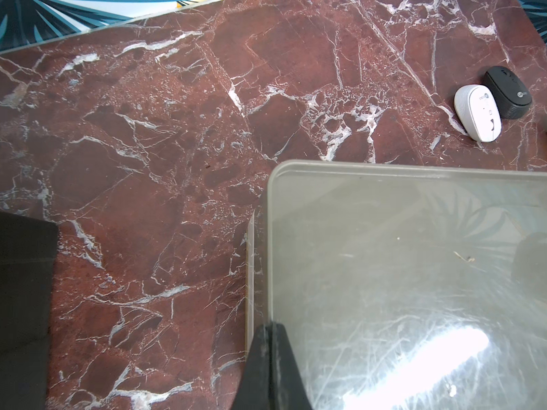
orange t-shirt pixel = No orange t-shirt in this image.
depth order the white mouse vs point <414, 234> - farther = white mouse
